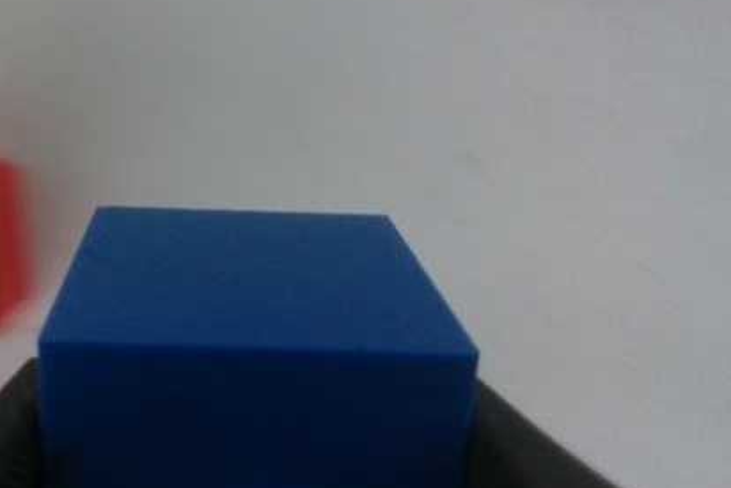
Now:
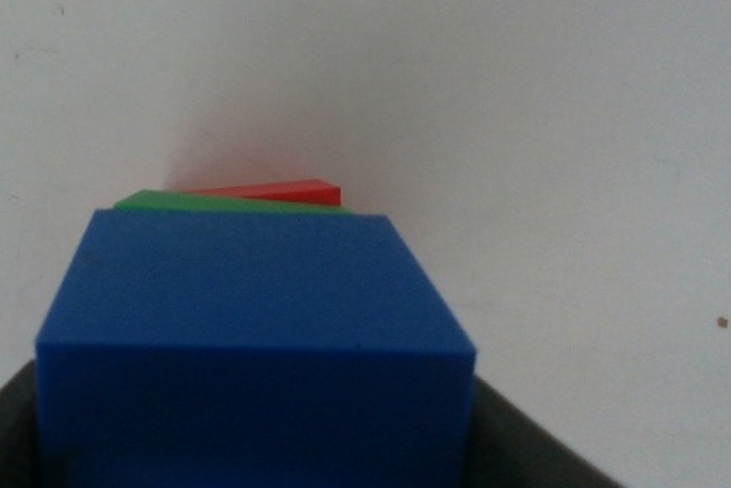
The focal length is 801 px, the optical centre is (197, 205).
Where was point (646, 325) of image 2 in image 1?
hidden
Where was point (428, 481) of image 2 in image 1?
on the gripper
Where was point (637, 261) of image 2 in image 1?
hidden
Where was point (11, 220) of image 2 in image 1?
out of view
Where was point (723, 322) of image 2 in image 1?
hidden
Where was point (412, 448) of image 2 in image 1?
on the gripper
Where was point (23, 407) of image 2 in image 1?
on the gripper
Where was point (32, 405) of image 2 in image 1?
on the gripper
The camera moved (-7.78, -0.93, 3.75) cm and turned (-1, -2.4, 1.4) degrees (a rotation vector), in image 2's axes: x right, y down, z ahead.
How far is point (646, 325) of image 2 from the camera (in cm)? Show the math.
In image 1: hidden, so can't triangulate
Depth ≈ 24.6 cm
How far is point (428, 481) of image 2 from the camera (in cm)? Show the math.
In image 1: it moves with the camera, so can't triangulate
Depth ≈ 9.7 cm
